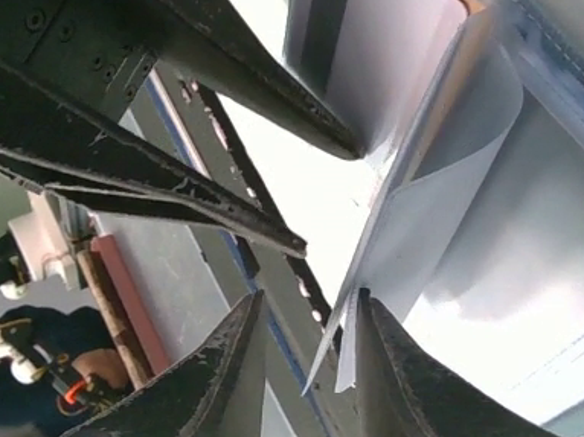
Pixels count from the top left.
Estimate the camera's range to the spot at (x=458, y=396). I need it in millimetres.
87 mm.
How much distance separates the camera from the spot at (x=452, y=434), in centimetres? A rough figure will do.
7 cm.
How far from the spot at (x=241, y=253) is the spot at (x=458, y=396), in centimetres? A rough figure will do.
27 cm.
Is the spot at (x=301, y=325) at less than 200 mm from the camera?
No.
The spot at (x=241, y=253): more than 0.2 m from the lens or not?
Yes.
